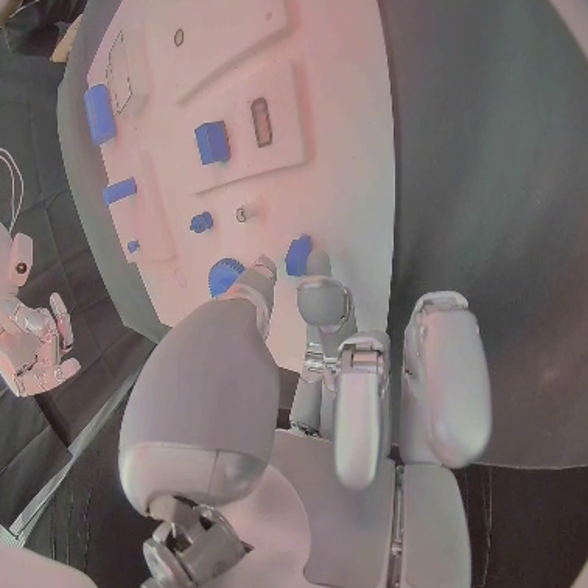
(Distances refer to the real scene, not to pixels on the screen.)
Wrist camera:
Question: Please compute the straight-line distance between point 168,203 and point 349,198.
Answer: 19 centimetres

Question: What's the distance from my viewpoint to point 400,167?
Answer: 11 centimetres

Question: Point to a small blue peg, then give the depth in cm.
Answer: 296,254, 13 centimetres

